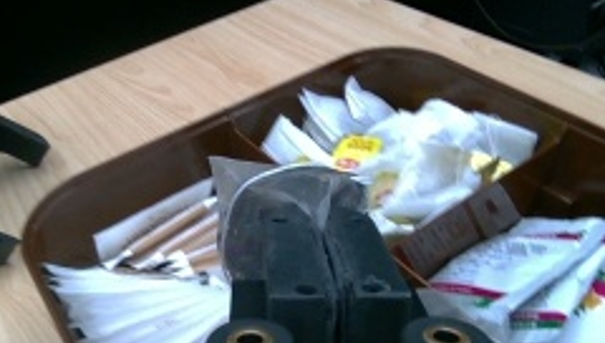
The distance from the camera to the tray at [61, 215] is 25.4 cm.
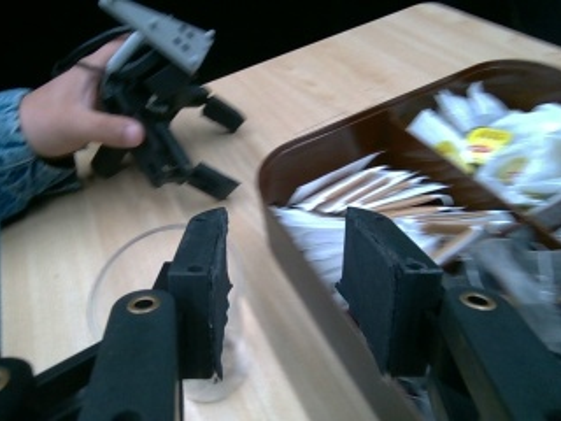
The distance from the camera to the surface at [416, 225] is 22.8 cm.
